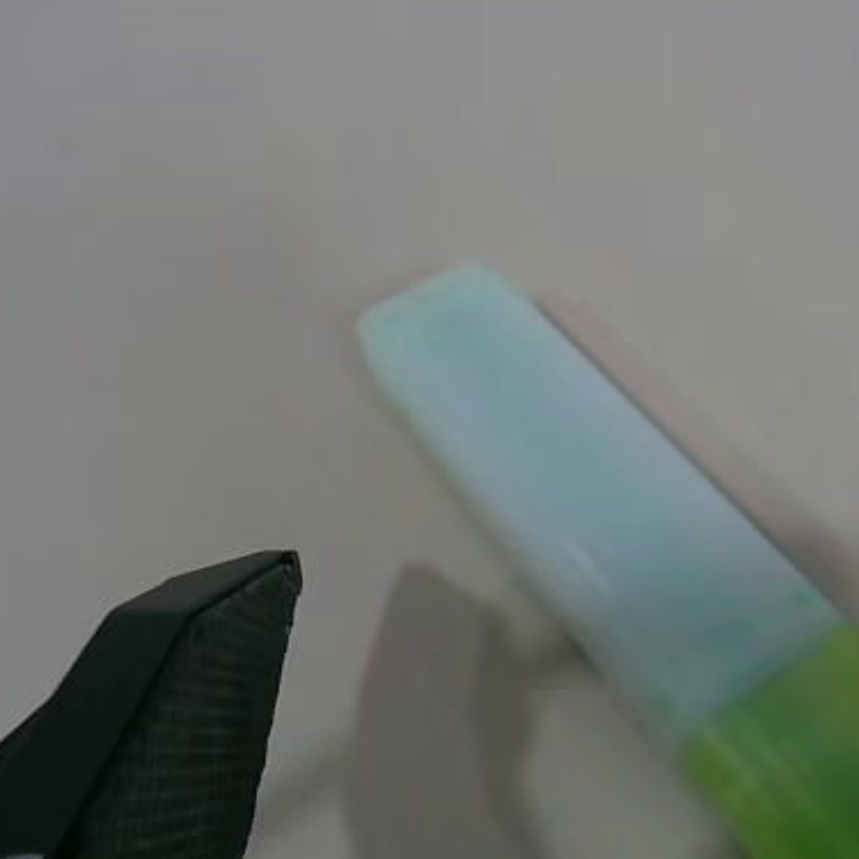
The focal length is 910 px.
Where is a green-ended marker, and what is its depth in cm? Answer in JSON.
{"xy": [839, 779], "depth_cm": 9.6}
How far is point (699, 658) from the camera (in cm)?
10.5
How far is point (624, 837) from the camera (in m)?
0.106
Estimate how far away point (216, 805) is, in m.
0.076
